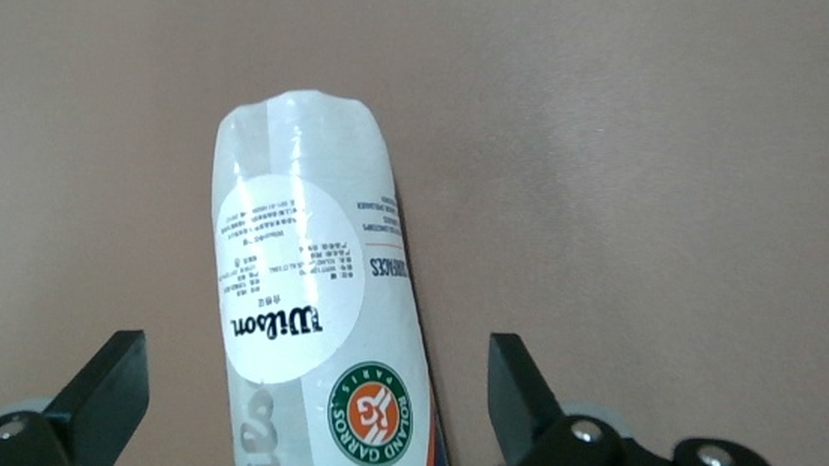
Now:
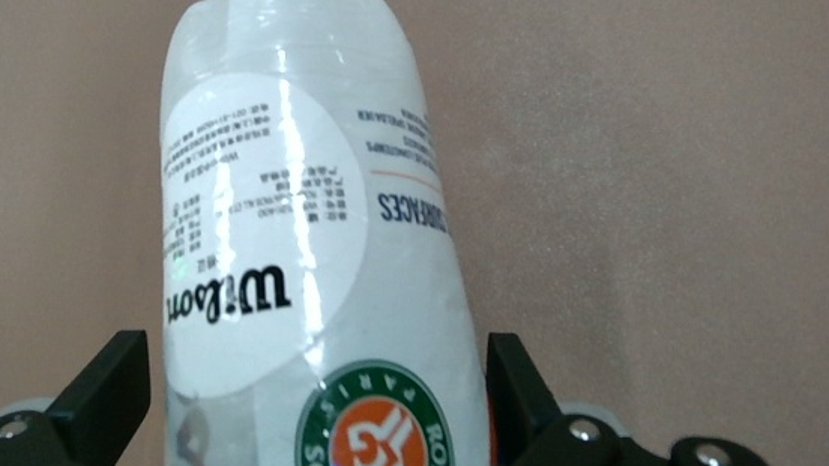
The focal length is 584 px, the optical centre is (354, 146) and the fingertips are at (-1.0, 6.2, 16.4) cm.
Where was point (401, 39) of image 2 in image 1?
[380, 141]
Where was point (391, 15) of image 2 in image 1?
[373, 122]
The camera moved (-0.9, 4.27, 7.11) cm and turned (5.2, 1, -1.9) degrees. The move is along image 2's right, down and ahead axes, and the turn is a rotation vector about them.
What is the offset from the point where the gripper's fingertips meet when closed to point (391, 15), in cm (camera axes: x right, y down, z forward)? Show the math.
In image 1: (373, 122)
Lens distortion: small
Corrected for the turn = (373, 122) rotated by (-5.2, -1, 1.9) degrees = (363, 176)
Shift in y = 176 - 15 = 161 px
Pixels from centre = 176 - 146 = 30 px
Depth = (focal length * move down - pixels from centre * move ahead) / shift = (584 * 4.27 - 30 * 7.11) / 161 = (2493.68 - 213.3) / 161 = 2280.38 / 161 = 14.2 cm
Right of the camera = (x - centre x) * depth / focal length = (391 - 354) * 14.2 / 584 = 0.9 cm
Down from the camera = (y - centre y) * depth / focal length = (15 - 146) * 14.2 / 584 = -3.2 cm
From the fingertips = (right, down, depth) - fingertips = (0.9, -3.2, 14.2) - (-1.0, 6.2, 16.4) = (1.9, -9.4, -2.2) cm
Would the fingertips close on that exact spot? no
